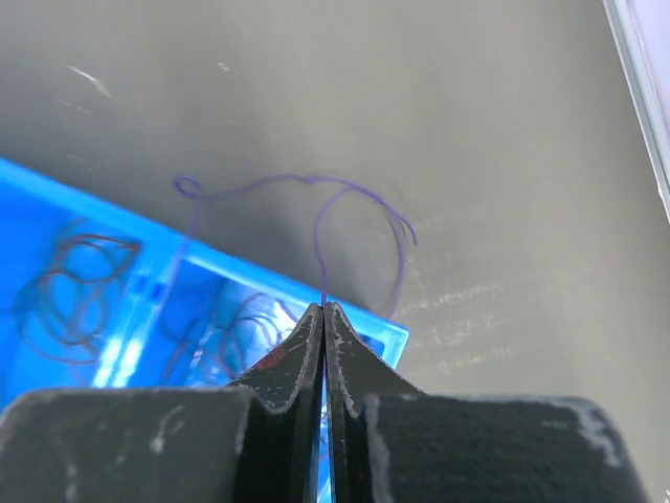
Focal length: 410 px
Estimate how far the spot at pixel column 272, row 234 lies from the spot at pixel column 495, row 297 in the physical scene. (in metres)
0.193 metres
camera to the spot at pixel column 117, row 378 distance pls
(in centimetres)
24.2 centimetres
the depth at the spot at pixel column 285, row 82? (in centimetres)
34.9 centimetres
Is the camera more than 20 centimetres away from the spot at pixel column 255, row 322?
yes
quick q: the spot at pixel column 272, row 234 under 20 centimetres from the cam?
no
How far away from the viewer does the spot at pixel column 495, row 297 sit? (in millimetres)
338 millimetres
